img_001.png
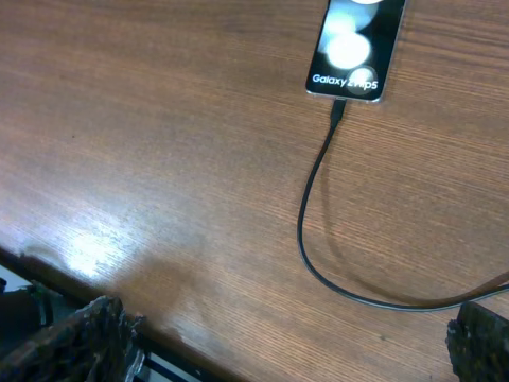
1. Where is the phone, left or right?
right
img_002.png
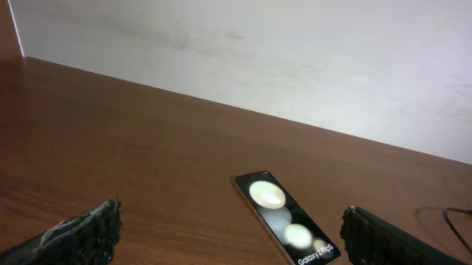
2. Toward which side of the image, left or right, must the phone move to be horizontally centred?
left
